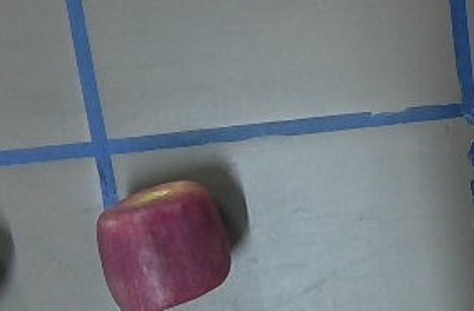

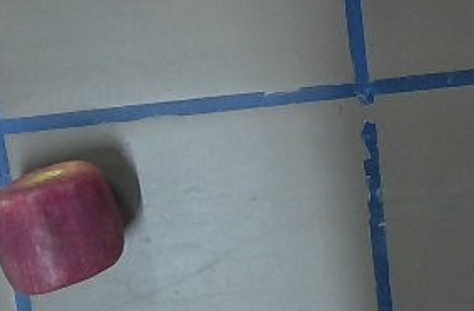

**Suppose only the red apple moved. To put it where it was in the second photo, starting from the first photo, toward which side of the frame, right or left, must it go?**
Left.

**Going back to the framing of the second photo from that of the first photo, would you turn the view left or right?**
Right.

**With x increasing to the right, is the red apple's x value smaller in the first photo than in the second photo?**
No.

